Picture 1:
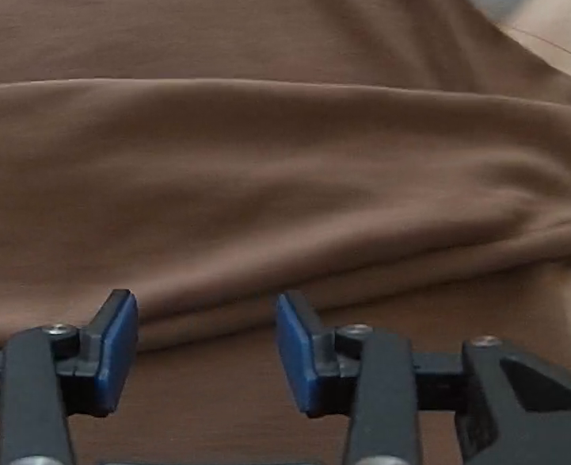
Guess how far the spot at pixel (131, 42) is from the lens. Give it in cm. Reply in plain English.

It's 25.0cm away.

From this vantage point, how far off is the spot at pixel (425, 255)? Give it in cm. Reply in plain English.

It's roughly 23.4cm from the lens.

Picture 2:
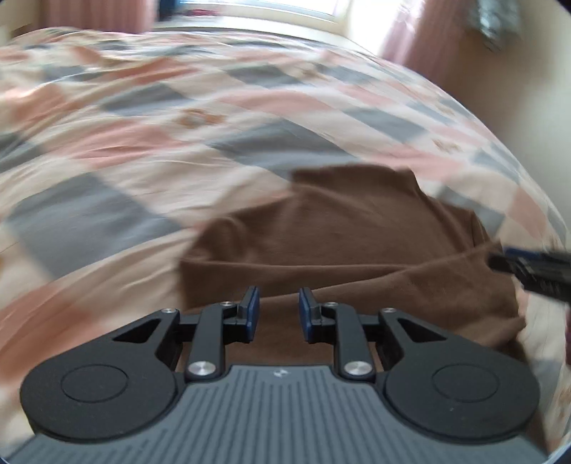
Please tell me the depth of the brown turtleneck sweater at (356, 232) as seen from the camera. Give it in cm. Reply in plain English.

Its depth is about 25.9cm.

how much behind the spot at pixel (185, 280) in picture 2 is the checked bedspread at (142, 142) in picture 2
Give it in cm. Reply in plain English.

The gap is 10.4cm.

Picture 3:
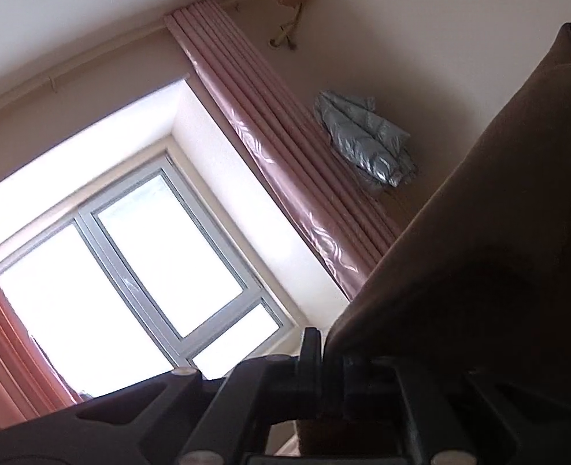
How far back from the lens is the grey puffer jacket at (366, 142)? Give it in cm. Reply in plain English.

Estimated at 215.1cm.

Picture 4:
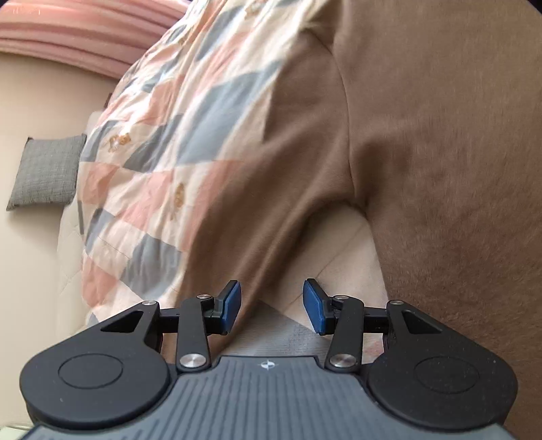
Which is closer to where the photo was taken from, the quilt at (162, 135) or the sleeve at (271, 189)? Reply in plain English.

The sleeve is the nearer one.

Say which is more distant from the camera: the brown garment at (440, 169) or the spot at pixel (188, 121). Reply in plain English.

The spot at pixel (188, 121) is deeper.

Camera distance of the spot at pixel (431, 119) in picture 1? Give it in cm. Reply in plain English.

26.9cm or so.

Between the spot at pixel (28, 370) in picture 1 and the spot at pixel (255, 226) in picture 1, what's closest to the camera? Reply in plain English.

The spot at pixel (28, 370) in picture 1 sits closer.

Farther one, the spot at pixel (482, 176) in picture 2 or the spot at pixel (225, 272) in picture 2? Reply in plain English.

The more distant is the spot at pixel (482, 176) in picture 2.

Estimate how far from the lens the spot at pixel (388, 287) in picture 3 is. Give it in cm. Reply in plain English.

Roughly 12.2cm.

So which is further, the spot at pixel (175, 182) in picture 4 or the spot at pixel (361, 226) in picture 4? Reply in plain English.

The spot at pixel (175, 182) in picture 4 is the farther one.

